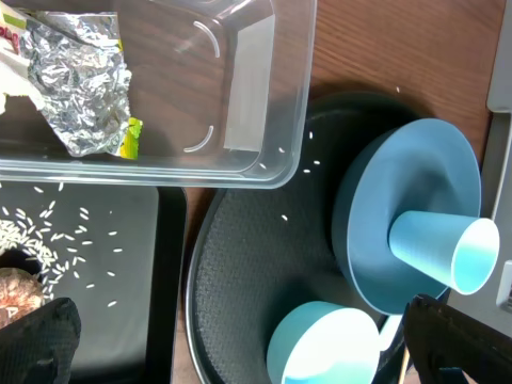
> Can the hand, opened 0.09 m, get around the cup at [447, 244]? True or false?
true
> Which is the closer of the two, the light blue bowl at [414, 171] or the cup at [447, 244]?
cup
